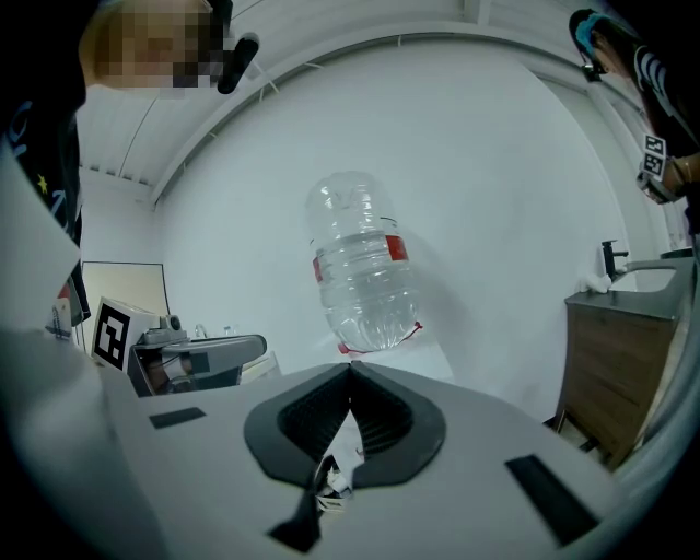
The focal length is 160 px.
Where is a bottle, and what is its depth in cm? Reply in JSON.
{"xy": [363, 268], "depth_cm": 33.4}
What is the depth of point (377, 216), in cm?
35.6
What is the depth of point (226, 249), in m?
0.794
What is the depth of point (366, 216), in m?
0.348
